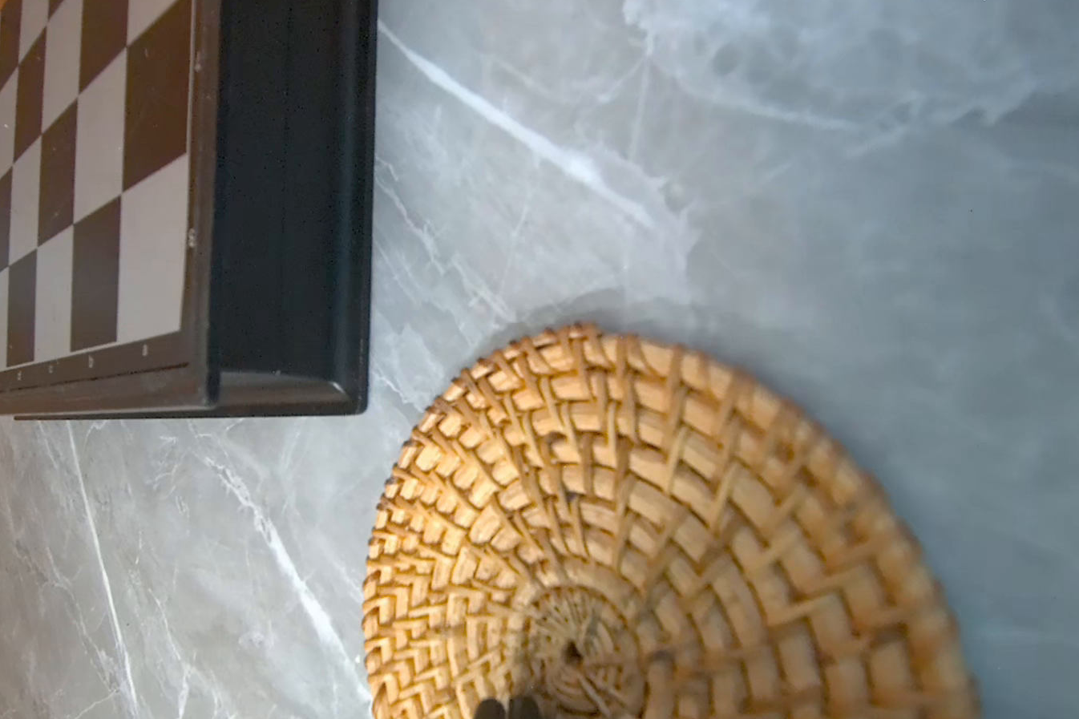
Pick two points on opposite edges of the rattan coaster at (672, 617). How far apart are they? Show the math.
Physical size ≈ 10.4 cm
Opposite edges: (364, 618), (952, 618)
Apparent size = 952 − 364 = 588 px
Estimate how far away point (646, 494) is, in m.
0.083
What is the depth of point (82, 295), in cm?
15.1
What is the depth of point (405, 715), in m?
0.114
